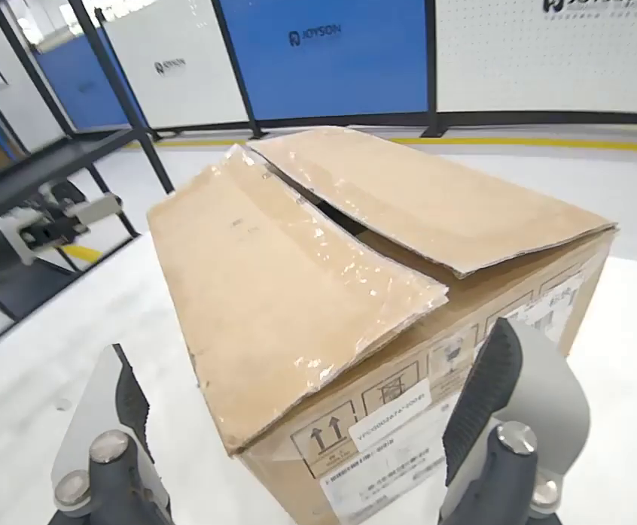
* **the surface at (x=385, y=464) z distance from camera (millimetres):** 217
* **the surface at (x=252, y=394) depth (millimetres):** 161
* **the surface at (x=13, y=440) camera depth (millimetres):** 381
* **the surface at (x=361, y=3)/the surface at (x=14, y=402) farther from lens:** surface at (x=361, y=3)
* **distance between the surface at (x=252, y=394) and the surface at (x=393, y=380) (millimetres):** 69
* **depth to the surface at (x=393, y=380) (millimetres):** 176
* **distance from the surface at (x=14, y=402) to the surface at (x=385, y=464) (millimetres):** 476
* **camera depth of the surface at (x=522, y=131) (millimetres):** 2153
